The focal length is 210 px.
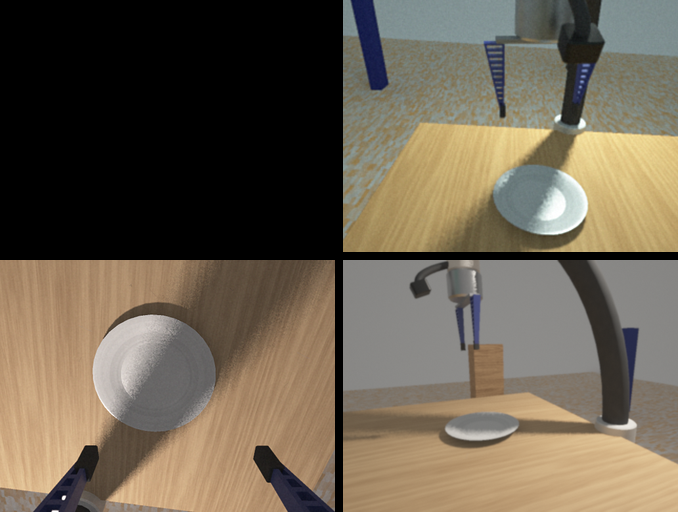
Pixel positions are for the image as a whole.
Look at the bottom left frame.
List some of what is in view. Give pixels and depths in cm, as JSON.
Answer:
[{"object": "plate", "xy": [154, 373], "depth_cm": 31.4}]

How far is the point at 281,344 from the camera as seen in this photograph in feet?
0.99

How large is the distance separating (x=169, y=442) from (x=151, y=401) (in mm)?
85

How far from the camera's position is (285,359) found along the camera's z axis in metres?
0.31

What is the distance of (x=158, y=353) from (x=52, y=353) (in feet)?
0.52

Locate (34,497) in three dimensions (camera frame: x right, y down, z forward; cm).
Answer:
(-87.8, 73.1, 135.7)

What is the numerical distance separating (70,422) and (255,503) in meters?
0.37

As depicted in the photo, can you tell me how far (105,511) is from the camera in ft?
4.58

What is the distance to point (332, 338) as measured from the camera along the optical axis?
29.9cm

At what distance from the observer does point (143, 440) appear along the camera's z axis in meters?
0.36

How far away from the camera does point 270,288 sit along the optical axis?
0.28 metres

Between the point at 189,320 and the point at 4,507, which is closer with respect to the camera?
the point at 189,320

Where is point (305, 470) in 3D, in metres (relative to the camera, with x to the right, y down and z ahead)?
(0.240, 0.147, 0.384)

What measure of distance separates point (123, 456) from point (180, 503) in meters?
0.15

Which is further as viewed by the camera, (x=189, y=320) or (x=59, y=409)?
(x=59, y=409)

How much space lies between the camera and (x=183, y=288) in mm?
276

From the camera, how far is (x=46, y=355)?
0.31 meters
